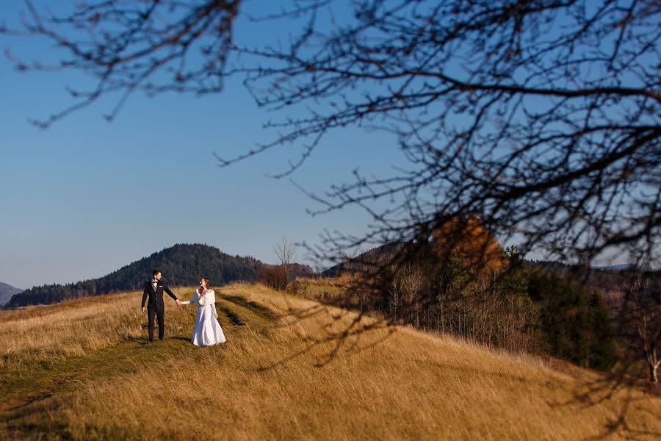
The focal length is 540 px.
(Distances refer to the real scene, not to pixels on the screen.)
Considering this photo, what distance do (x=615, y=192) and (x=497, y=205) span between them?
0.81 metres

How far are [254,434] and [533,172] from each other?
5.37 meters

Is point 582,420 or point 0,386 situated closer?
point 582,420

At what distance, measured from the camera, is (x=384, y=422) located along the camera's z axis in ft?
26.9

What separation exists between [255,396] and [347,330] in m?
6.29

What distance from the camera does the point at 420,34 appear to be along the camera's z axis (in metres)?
3.70

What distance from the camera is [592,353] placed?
504 cm

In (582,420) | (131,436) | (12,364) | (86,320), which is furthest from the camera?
(86,320)

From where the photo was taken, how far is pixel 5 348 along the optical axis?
16484 mm

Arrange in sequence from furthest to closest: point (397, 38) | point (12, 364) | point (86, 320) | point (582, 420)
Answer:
point (86, 320) > point (12, 364) > point (582, 420) > point (397, 38)

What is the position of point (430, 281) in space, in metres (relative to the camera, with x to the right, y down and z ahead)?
(0.75, 0.46, 4.03)

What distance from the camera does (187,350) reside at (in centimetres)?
1394

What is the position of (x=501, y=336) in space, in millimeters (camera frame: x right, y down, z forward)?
(11052, 7534, 35062)

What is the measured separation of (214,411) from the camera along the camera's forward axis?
27.1 feet

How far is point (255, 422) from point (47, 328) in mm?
19122

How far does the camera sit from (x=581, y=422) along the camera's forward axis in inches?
329

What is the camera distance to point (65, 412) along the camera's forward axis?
7672 millimetres

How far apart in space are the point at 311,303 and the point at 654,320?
262 cm

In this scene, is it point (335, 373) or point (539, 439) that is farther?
point (335, 373)

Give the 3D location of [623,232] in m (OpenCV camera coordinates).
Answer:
(1.97, 0.08, 3.64)

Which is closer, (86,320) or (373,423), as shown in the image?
(373,423)

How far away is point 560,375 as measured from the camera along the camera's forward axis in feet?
35.0

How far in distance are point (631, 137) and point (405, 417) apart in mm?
6210
